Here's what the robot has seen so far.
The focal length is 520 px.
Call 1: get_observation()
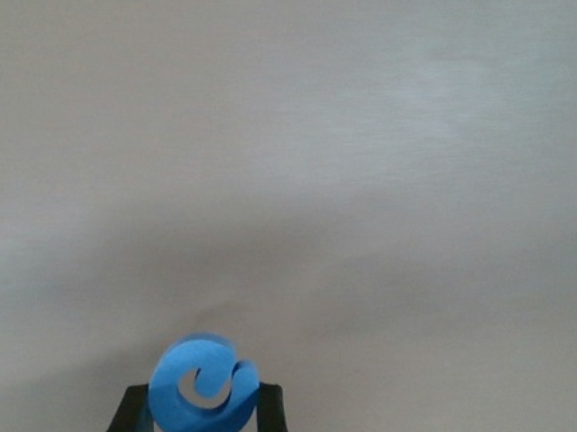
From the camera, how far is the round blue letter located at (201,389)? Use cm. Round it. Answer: About 15 cm.
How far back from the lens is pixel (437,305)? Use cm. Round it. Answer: Its depth is about 23 cm.
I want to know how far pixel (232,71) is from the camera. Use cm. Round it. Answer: Approximately 22 cm.
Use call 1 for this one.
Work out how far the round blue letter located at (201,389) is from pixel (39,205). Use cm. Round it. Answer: Around 12 cm.
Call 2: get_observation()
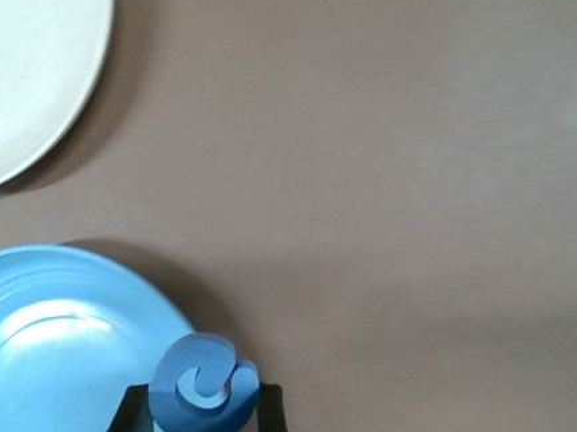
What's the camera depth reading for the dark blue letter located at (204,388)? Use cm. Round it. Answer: It's 15 cm away.
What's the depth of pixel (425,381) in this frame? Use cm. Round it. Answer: It's about 25 cm away.
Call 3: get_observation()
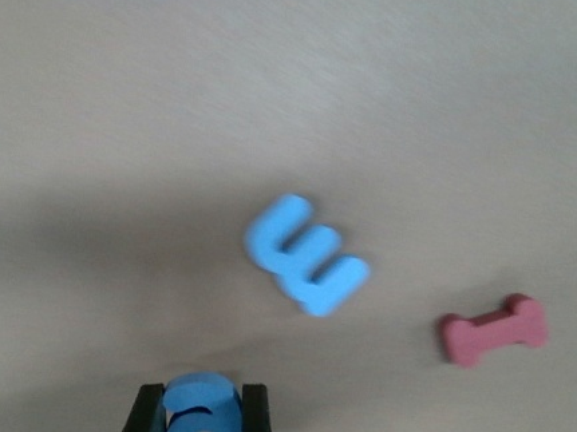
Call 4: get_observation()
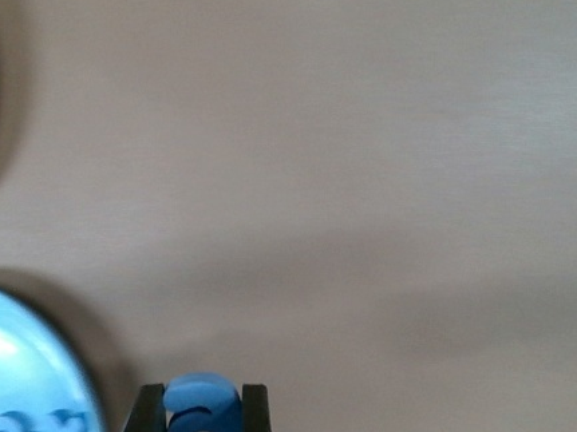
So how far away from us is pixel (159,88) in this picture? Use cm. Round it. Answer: About 27 cm from the camera.
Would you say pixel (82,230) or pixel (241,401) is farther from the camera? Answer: Pixel (82,230) is further.
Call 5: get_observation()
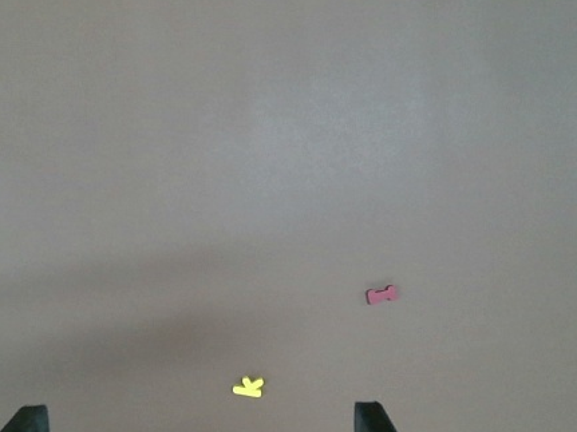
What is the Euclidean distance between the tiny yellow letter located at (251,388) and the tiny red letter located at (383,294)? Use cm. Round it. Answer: They're about 19 cm apart.
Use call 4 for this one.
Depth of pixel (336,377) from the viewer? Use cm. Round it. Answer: About 26 cm from the camera.
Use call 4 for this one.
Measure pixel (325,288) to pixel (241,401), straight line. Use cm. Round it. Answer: The distance is about 12 cm.
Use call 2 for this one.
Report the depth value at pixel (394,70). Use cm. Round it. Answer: Approximately 25 cm.
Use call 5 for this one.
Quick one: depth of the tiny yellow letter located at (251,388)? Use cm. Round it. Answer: Around 60 cm.
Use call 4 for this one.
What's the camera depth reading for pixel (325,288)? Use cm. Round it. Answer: I'd say 26 cm.
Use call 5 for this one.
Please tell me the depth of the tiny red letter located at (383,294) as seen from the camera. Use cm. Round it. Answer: That's 61 cm.
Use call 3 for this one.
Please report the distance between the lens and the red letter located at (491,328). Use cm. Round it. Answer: The camera is 18 cm from the red letter located at (491,328).
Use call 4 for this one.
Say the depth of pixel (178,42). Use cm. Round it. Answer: Roughly 27 cm.
